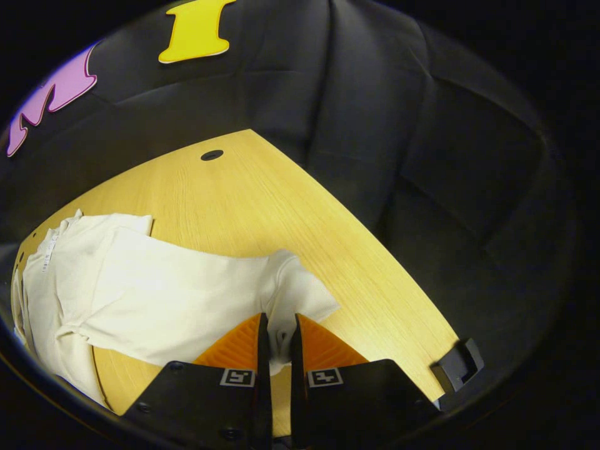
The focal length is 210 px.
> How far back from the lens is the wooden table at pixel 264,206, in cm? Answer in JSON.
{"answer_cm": 28.5}
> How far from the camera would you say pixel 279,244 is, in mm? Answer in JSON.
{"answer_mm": 236}
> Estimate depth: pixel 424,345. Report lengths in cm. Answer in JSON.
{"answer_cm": 13.8}
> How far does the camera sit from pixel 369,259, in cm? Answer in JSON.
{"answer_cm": 21.8}
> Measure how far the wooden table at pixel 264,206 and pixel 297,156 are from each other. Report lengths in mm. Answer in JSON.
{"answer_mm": 427}
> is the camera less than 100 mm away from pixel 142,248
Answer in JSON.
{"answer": false}
